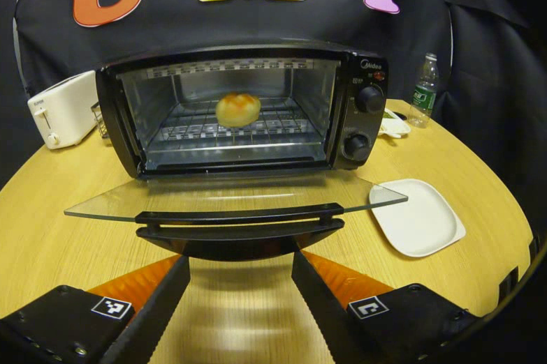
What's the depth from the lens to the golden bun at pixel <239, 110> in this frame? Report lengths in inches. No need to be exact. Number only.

12

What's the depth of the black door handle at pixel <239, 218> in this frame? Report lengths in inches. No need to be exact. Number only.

5

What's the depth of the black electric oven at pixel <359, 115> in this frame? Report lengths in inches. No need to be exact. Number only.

9

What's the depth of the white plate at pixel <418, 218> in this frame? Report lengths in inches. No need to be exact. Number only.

8

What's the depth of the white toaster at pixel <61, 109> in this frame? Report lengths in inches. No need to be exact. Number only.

13

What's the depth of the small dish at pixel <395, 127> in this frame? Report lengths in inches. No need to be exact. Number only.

14

